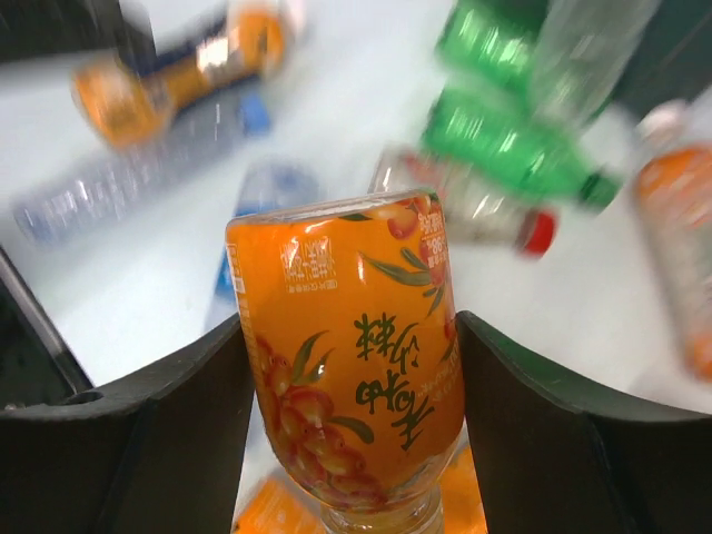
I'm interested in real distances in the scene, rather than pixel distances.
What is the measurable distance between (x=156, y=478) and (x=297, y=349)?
0.133 ft

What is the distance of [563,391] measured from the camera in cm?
7.9

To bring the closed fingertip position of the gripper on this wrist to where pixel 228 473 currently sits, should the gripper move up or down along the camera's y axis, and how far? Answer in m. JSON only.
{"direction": "down", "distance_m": 0.035}

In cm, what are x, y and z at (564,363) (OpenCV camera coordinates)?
(15.9, 7.3, 33.8)

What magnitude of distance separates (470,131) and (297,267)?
29.9cm

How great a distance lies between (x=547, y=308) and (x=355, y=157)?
216 mm

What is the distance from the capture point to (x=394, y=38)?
0.455 m

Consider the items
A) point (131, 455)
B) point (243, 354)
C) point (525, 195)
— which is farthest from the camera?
point (525, 195)

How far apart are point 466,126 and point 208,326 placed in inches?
10.64

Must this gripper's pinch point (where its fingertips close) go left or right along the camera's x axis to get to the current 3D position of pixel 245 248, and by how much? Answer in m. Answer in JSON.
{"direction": "left", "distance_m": 0.027}

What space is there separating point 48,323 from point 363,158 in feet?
1.020

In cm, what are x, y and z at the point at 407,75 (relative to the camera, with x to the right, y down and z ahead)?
(4.7, -19.7, 43.8)

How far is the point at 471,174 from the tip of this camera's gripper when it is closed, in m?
0.248

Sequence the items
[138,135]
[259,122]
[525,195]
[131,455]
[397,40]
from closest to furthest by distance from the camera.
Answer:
[131,455], [138,135], [525,195], [259,122], [397,40]

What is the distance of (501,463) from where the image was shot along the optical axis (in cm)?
9.9

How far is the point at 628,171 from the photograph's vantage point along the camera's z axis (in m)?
0.387

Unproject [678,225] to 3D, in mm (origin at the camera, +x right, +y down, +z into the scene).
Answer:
(233, -33, 316)

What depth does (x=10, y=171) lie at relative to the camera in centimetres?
42.3

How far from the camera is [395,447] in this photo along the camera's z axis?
11.0 cm

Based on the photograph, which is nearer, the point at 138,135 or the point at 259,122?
the point at 138,135

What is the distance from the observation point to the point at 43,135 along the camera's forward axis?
1.428 ft

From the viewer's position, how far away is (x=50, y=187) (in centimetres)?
41.5

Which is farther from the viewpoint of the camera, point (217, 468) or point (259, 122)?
point (259, 122)

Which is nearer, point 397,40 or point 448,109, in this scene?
point 448,109

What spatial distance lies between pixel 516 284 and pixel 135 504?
1.104ft

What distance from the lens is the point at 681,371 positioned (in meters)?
0.332

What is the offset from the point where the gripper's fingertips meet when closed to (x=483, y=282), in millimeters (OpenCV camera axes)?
(103, -7, 213)
